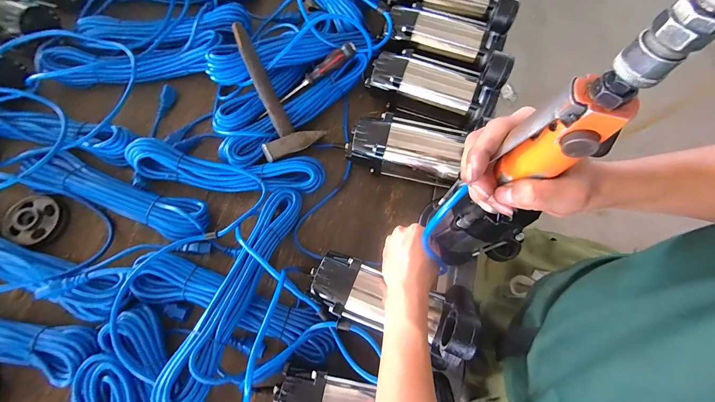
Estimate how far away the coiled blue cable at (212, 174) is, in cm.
56.0
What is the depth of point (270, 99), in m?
0.55
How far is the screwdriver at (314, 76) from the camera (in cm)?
60.3
